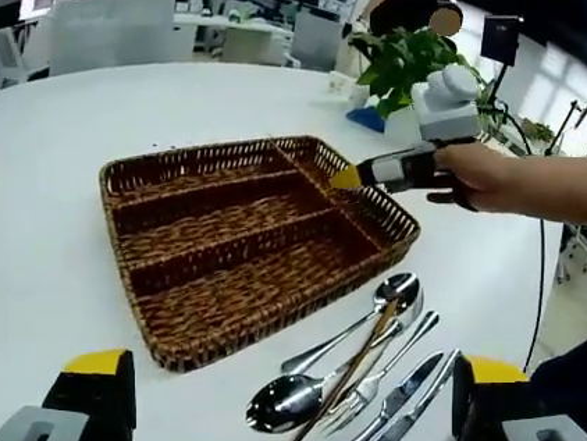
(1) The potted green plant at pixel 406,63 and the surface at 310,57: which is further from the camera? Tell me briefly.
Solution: I think the surface at 310,57.
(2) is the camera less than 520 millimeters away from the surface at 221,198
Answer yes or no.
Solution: yes
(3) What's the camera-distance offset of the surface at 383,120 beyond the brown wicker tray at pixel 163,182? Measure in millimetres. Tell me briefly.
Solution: My estimate is 389 millimeters.
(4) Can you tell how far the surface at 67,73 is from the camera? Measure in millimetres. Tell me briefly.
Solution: Maybe 657 millimeters.
